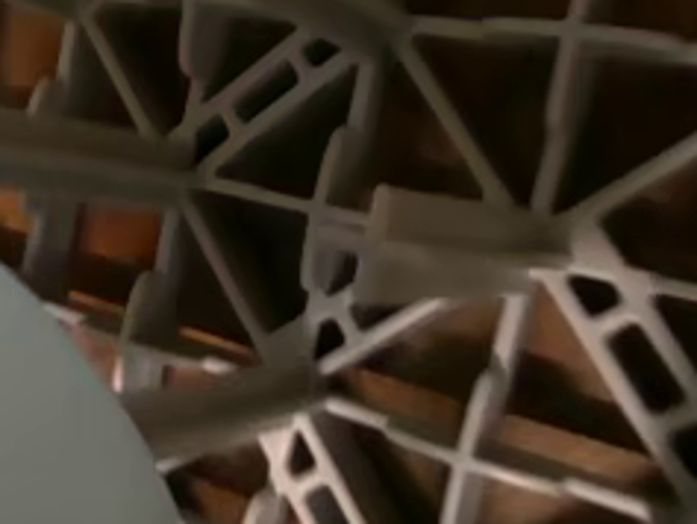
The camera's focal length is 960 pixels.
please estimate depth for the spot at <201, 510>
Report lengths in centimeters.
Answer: 20.9 centimeters.
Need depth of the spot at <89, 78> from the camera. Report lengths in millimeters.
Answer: 220 millimeters.
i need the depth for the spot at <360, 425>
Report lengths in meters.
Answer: 0.196 meters.
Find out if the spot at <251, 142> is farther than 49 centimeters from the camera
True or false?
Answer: False.
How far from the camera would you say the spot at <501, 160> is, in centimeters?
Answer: 18.5 centimeters.
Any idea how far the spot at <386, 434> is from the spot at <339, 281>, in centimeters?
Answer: 3.2 centimeters.
